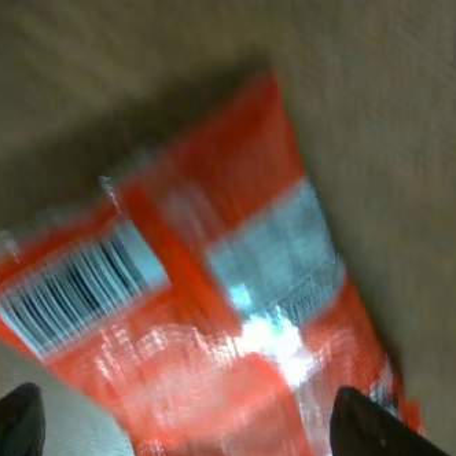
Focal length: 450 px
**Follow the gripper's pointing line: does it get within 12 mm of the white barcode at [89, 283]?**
No

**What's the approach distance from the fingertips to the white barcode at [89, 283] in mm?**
34 mm

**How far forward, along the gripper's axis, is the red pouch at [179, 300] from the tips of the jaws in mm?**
36 mm

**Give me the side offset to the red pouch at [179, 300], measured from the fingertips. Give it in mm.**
2 mm to the left

